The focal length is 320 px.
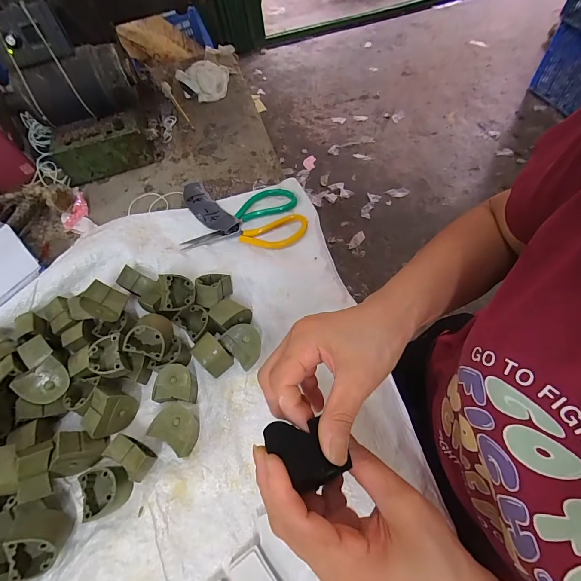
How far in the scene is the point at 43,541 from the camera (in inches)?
11.55

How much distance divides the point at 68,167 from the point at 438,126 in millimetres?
1595

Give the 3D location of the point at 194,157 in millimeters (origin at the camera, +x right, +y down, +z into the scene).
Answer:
(-178, -248, 594)

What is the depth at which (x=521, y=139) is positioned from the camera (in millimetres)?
1486

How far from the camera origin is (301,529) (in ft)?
0.582

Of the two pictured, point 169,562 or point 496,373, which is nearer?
point 496,373

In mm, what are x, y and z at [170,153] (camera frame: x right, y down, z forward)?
(-222, -255, 592)

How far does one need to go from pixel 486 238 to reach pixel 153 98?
680mm

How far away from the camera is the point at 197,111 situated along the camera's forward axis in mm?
643

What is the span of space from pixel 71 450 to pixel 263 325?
0.803 feet

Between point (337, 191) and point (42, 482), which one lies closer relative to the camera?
point (42, 482)

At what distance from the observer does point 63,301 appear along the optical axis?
425mm

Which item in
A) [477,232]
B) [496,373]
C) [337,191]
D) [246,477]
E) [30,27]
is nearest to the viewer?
[496,373]

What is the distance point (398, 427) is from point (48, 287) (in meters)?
0.488

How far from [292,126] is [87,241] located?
149.5 centimetres

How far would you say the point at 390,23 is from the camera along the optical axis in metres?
1.973

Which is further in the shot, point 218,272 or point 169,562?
point 218,272

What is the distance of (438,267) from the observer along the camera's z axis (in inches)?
11.02

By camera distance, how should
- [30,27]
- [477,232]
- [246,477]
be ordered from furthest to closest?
[30,27], [246,477], [477,232]

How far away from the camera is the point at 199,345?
38.0 cm

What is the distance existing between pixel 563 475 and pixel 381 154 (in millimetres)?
1551

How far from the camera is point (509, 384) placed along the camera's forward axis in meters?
0.203

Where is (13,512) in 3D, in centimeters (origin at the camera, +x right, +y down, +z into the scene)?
(-27.3, 21.9, 31.5)
